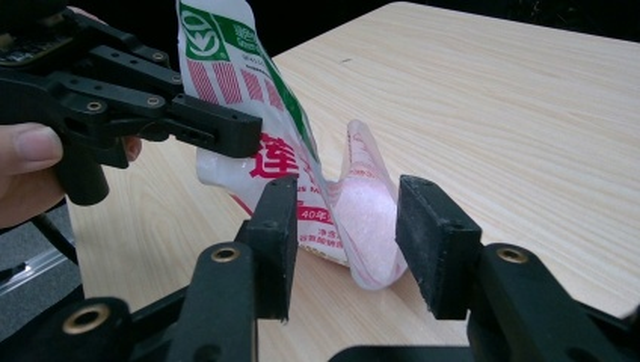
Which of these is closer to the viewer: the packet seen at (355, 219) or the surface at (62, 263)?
The packet seen at (355, 219)
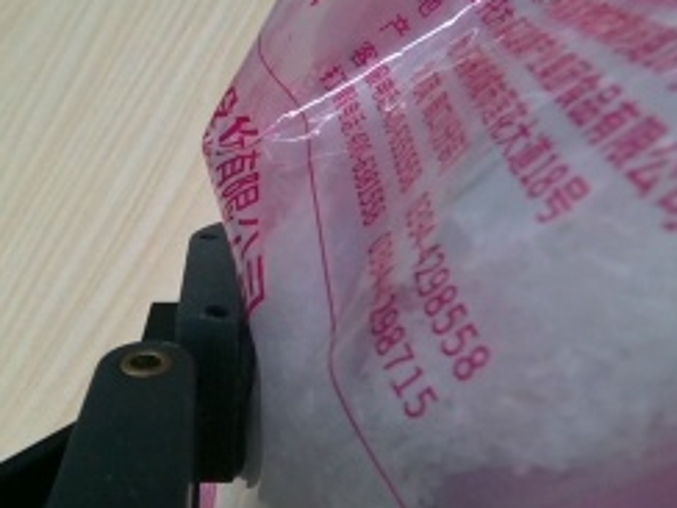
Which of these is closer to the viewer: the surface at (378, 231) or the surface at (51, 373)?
The surface at (378, 231)
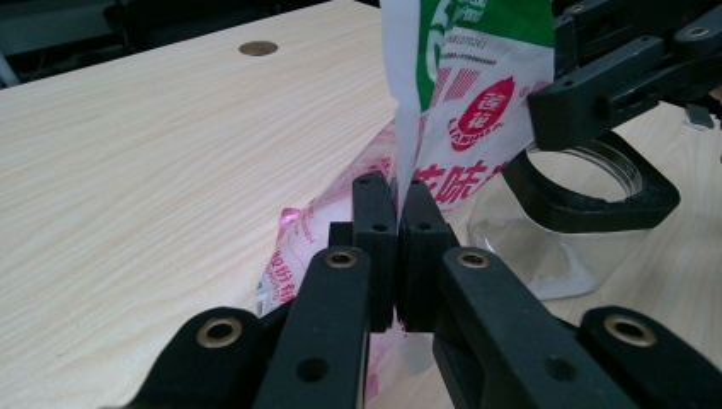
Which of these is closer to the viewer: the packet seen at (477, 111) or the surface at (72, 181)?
The packet seen at (477, 111)
